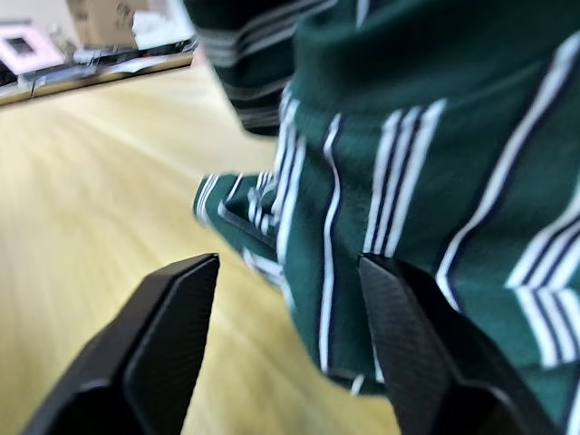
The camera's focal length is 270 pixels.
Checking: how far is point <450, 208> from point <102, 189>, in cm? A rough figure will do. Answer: 25
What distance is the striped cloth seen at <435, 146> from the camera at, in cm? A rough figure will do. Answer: 8
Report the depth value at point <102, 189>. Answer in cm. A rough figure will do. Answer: 23
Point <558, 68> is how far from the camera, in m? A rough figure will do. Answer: 0.06
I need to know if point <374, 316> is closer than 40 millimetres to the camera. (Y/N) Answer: N
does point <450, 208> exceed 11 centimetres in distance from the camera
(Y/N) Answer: N
